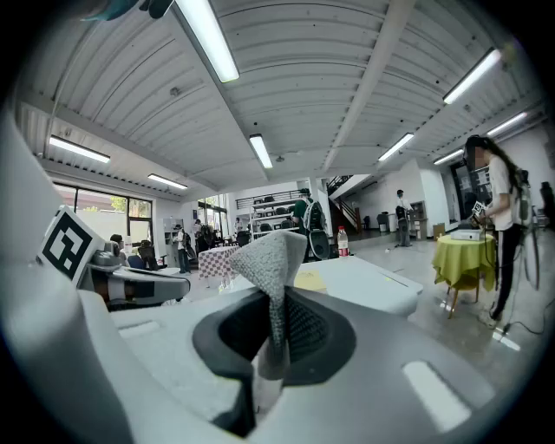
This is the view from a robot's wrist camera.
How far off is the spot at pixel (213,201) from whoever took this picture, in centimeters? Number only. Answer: 490.7
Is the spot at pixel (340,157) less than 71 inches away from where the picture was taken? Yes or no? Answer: No
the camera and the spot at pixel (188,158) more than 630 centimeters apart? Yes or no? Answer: No
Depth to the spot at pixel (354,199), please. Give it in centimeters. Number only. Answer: 571.9
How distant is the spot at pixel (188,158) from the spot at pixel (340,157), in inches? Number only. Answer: 165.1
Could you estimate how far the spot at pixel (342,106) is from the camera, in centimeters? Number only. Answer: 175.5
